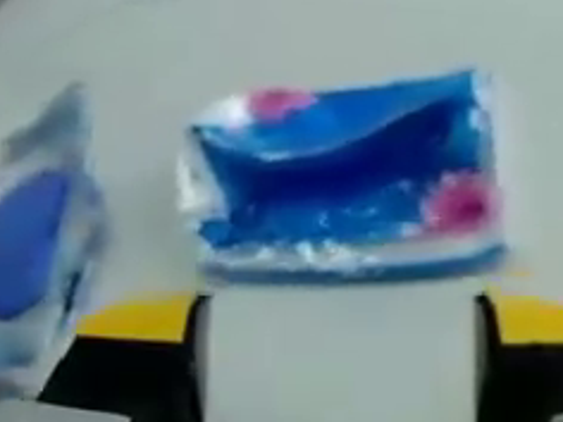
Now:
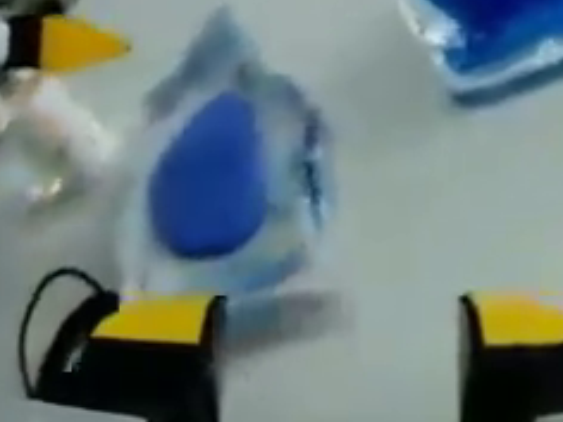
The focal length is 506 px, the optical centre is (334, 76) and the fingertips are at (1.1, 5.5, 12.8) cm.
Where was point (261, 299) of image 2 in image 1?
[0, 376]
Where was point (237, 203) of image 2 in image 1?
[25, 279]
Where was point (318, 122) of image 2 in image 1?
[99, 236]
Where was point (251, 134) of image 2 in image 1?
[56, 219]
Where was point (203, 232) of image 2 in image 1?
out of view
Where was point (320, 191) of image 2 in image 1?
[74, 305]
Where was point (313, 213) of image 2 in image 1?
[64, 319]
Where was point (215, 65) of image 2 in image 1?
[59, 135]
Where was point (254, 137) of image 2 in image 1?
[57, 223]
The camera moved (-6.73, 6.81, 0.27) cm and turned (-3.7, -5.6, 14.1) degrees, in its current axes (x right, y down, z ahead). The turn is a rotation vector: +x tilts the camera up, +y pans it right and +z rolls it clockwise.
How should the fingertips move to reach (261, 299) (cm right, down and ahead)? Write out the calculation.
Same point in image 1: (0, 376)
Lens distortion: too large to triangulate
Depth ≈ 17.3 cm
Right of the camera ≈ -2.7 cm
Down from the camera ≈ 8.3 cm
Offset = (right, down, depth) - fingertips = (-2.7, 8.3, 17.3) - (1.1, 5.5, 12.8) = (-3.8, 2.8, 4.5) cm
Is that point where the fingertips would close? no
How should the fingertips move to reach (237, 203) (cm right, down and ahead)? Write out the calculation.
Same point in image 1: (25, 279)
Lens distortion: too large to triangulate
Depth ≈ 23.2 cm
Right of the camera ≈ -4.6 cm
Down from the camera ≈ 6.1 cm
Offset = (right, down, depth) - fingertips = (-4.6, 6.1, 23.2) - (1.1, 5.5, 12.8) = (-5.7, 0.6, 10.4) cm
Is that point where the fingertips would close? no
